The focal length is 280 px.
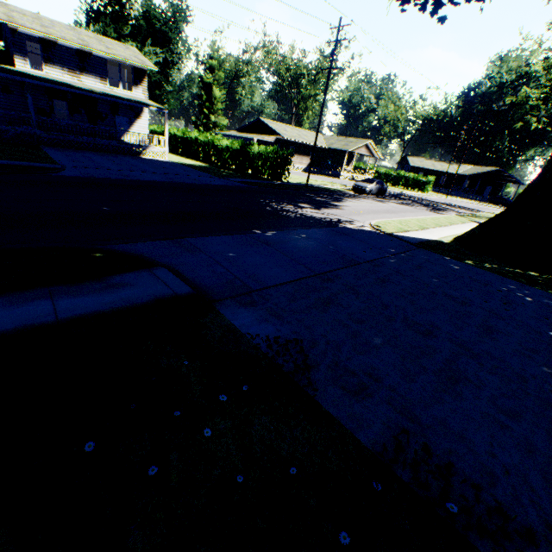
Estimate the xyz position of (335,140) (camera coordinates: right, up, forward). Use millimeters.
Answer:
(10649, 24133, 49031)

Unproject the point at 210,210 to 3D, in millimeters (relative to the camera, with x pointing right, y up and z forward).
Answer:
(-2699, 2699, 11438)

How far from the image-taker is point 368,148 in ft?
157

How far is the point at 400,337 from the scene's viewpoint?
5105mm

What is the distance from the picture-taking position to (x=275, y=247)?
27.3ft

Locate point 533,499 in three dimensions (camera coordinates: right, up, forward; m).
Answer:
(2.60, -2.26, 2.79)

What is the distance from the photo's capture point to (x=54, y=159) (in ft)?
54.3

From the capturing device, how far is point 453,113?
228ft

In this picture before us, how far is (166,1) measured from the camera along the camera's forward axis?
51406 mm

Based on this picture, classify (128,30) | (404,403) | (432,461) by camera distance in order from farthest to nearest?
1. (128,30)
2. (404,403)
3. (432,461)

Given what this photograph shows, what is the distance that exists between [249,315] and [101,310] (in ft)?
7.63

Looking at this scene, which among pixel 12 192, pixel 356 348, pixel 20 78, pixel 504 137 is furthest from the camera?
pixel 504 137

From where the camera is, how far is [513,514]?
262 cm

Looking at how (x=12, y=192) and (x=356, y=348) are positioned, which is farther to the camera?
(x=12, y=192)

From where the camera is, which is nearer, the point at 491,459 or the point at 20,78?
the point at 491,459

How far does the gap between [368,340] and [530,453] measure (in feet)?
7.62

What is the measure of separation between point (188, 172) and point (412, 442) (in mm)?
22913

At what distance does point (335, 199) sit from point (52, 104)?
26.3m

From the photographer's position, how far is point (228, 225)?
9.87 m

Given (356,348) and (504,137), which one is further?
(504,137)

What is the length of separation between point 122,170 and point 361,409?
19193 millimetres

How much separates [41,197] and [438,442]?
1225cm

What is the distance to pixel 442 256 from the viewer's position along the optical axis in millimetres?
11016
